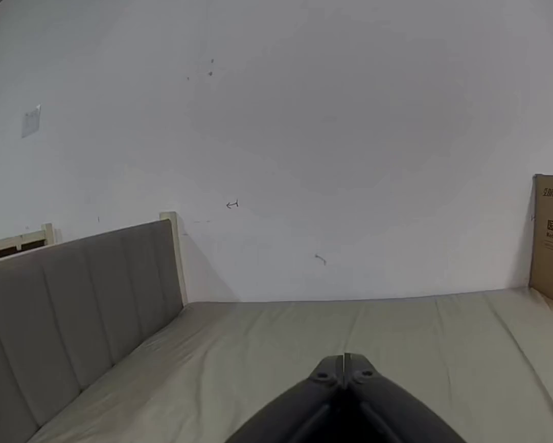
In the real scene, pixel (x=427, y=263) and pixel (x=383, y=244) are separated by 7.7 in, point to point.
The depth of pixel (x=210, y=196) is 45.6 in.
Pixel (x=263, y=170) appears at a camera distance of 43.5 in.
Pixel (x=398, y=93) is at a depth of 38.0 in.
